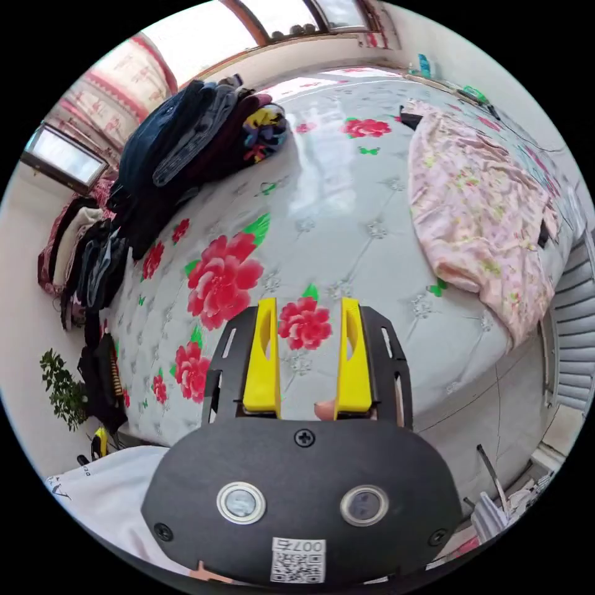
Query: Who's closer to the camera, the bed at x=347, y=211 or point x=392, y=274?
Result: Point x=392, y=274.
Query: Not the pixel distance, the real one: how far is point x=307, y=163 from the bed at x=347, y=211? Roughly is fine. Spell it out.
Result: Two hundred eleven millimetres.
Query: Which sits closer to the camera, point x=222, y=207 or point x=336, y=249, in this frame?
Result: Point x=336, y=249.
Query: In this image, is point x=250, y=302 over 200 millimetres away from the camera?
Result: Yes.
